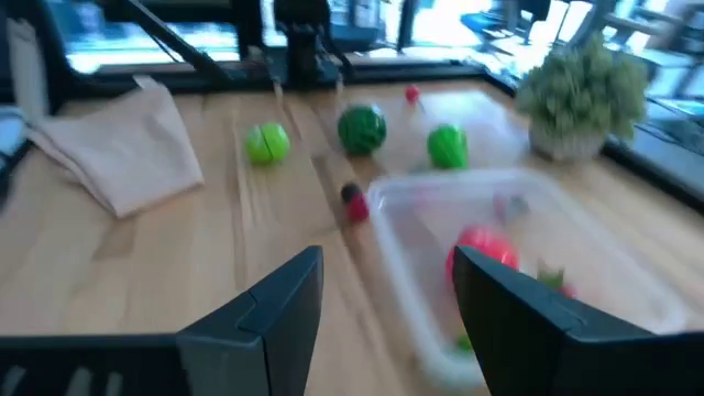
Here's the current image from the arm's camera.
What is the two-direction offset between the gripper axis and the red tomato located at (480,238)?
9.0 cm to the right, 7.9 cm down

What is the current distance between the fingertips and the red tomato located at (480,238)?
20.9 cm

